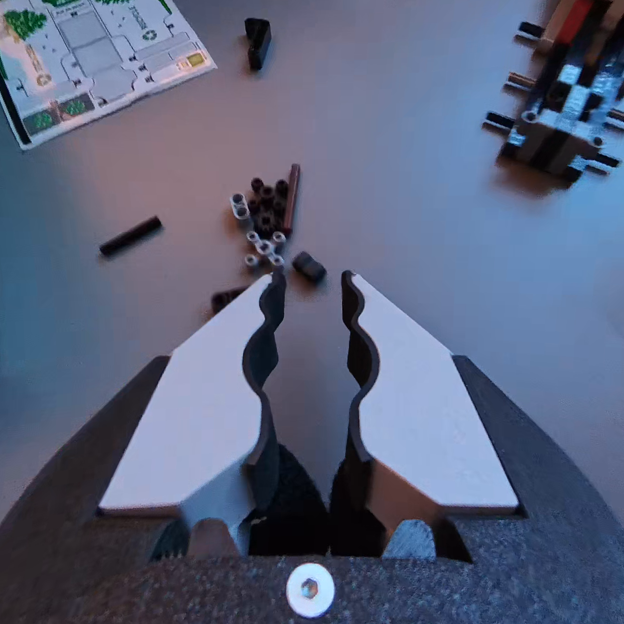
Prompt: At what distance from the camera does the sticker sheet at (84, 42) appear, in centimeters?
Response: Looks like 24.2 centimeters.

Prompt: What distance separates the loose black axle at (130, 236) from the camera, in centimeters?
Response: Estimated at 19.1 centimeters.

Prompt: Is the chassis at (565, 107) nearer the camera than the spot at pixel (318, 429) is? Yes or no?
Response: No.

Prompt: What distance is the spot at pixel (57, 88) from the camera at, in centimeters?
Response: 23.1 centimeters from the camera.

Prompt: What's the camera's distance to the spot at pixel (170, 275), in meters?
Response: The camera is 0.189 meters from the spot at pixel (170, 275).

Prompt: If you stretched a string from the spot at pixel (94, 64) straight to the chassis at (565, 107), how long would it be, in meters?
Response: My estimate is 0.260 meters.

